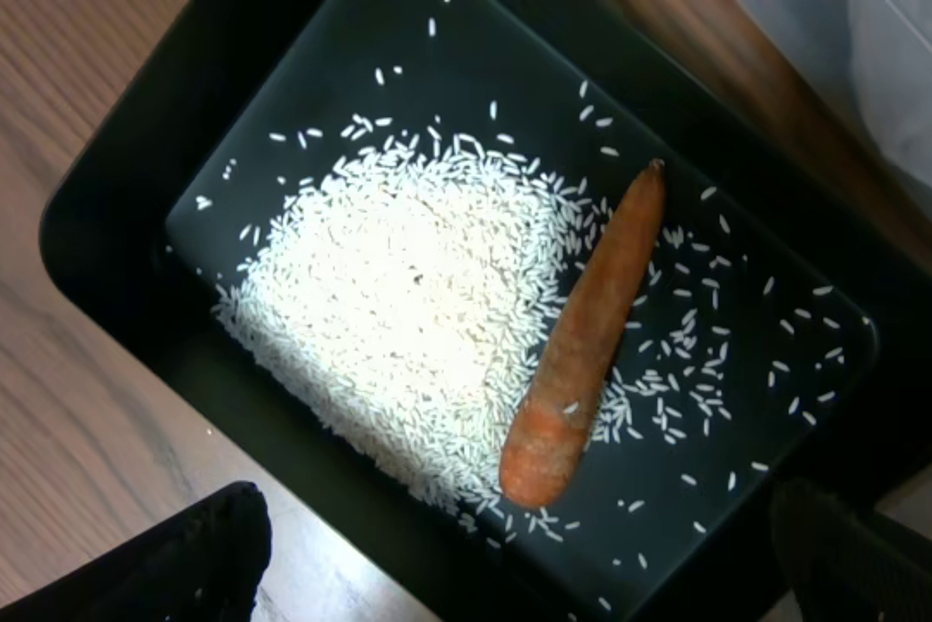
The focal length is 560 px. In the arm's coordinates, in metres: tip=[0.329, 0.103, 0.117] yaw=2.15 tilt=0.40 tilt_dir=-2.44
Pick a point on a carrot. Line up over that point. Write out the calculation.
Carrot: pixel (553, 424)
Where the gripper would land: (529, 391)
Gap right in the image ≈ 0.009 m
Gap up in the image ≈ -0.010 m
Image right, in the arm's axes = (cos(yaw), sin(yaw)) = (cos(2.15), sin(2.15)) = (-0.547, 0.837)
Image up, in the arm's axes = (-sin(yaw), cos(yaw)) = (-0.837, -0.547)
Move = gap right × image right + gap up × image up = 0.009 × (-0.547, 0.837) + (-0.010) × (-0.837, -0.547) = (0.003, 0.013) m
Target = tip + move = (0.329, 0.103) + (0.003, 0.013) = (0.332, 0.116) m
Length of the move = √(0.003² + 0.013²) = 0.013 m
Already lined up (within 0.02 m)? 0.013 < 0.02, so yes
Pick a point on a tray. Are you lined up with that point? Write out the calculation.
Tray: pixel (233, 92)
Where the gripper would land: (529, 391)
Gap right in the image ≈ -0.116 m
Gap up in the image ≈ 0.110 m
Image right, in the arm's axes = (cos(yaw), sin(yaw)) = (cos(2.15), sin(2.15)) = (-0.547, 0.837)
Image up, in the arm's axes = (-sin(yaw), cos(yaw)) = (-0.837, -0.547)
Move = gap right × image right + gap up × image up = -0.116 × (-0.547, 0.837) + 0.110 × (-0.837, -0.547) = (-0.029, -0.157) m
Target = tip + move = (0.329, 0.103) + (-0.029, -0.157) = (0.300, -0.054) m
Length of the move = √((-0.029)² + (-0.157)²) = 0.160 m
Lined up (within 0.02 m)? 0.160 ≥ 0.02, so no
